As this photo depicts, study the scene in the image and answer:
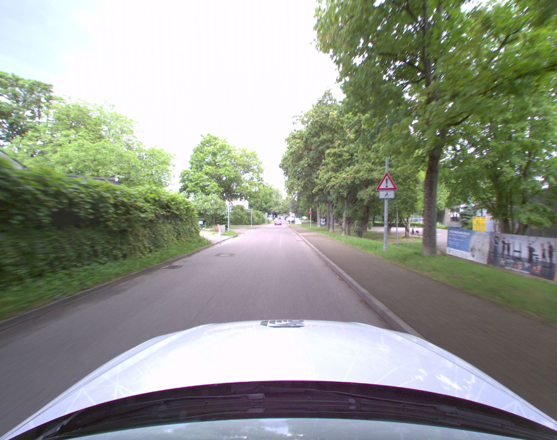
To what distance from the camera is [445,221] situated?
200 ft

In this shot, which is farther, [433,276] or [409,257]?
[409,257]

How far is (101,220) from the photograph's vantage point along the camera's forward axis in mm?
7484

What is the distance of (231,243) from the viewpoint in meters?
16.4

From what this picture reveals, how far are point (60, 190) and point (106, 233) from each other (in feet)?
6.11

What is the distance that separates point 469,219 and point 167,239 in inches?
1648

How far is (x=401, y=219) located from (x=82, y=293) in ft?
98.8

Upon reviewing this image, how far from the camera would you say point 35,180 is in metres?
5.44

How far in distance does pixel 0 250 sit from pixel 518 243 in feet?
59.4

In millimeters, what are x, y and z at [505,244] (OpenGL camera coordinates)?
(11373, -1212, -13349)

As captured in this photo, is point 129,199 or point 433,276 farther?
point 129,199

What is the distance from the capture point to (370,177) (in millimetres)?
16989

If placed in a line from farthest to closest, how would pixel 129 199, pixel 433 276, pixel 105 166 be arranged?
pixel 105 166 > pixel 129 199 > pixel 433 276

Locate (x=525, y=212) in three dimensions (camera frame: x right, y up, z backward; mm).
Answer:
(12242, 370, -13222)

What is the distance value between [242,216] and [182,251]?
43400 millimetres

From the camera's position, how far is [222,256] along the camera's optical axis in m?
10.8

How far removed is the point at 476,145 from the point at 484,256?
612cm

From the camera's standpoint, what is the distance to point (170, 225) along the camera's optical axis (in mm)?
11873

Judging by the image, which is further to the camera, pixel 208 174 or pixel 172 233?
pixel 208 174

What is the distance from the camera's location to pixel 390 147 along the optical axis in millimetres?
7237

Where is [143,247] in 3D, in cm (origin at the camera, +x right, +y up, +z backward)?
(-460, -90, -902)

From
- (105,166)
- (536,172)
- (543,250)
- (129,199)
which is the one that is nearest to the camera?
(129,199)

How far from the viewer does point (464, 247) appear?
16.3 meters
